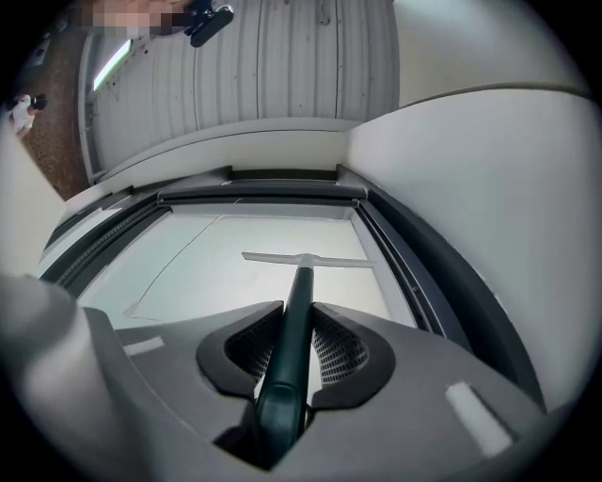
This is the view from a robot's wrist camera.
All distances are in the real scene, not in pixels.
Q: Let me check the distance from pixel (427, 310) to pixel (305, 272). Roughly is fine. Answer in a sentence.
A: Going straight from pixel (427, 310) to pixel (305, 272) covers 15 centimetres.
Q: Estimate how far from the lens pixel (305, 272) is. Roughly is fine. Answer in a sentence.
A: The distance from the camera to pixel (305, 272) is 14 centimetres.
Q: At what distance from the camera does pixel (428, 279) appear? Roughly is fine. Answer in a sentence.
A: The range from the camera to pixel (428, 279) is 15 centimetres.
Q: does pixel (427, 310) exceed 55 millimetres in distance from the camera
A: Yes
